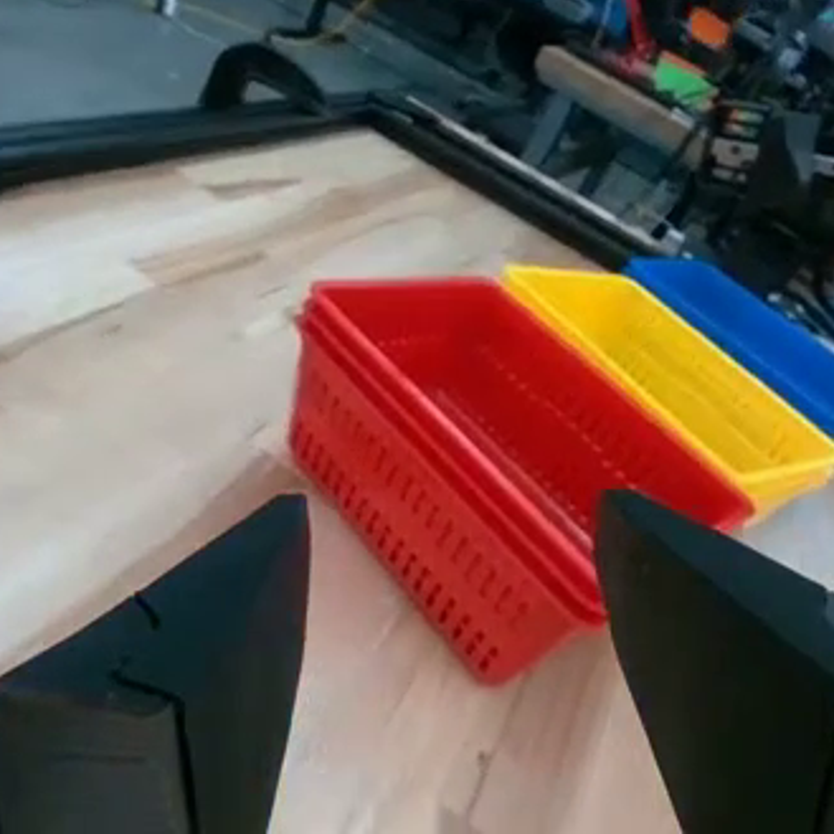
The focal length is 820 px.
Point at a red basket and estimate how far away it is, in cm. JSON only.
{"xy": [414, 439], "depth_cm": 26.8}
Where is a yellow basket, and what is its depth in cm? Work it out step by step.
Position in the image: (667, 366)
Edges: (560, 269), (810, 487)
Size in pixels = sqrt((810 - 560)^2 + (487 - 269)^2) = 332 px
Real size: about 15.7 cm
Depth = focal length * real size / size in pixels = 820 * 15.7 / 332 = 38.8 cm
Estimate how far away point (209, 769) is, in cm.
6.5
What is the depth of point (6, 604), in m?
0.231
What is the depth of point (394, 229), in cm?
57.8
